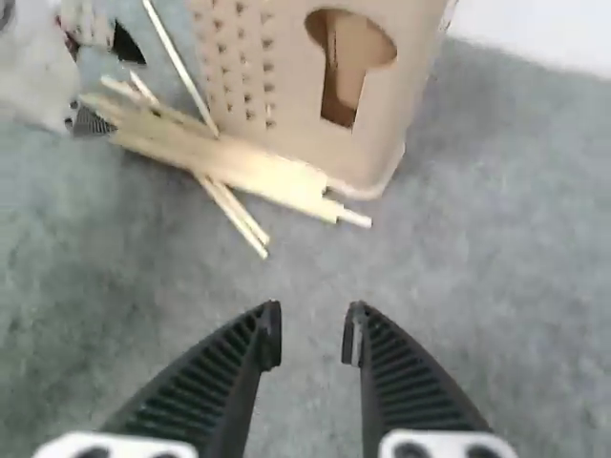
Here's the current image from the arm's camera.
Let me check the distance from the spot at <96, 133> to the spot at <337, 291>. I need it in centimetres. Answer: approx. 17.4 centimetres
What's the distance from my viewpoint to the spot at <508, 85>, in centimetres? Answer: approx. 38.4 centimetres
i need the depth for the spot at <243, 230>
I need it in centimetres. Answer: approx. 28.1 centimetres
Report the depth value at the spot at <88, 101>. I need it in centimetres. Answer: approx. 33.1 centimetres
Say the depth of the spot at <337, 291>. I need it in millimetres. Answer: approx. 266 millimetres
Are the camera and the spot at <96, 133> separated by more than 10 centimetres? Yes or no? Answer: yes
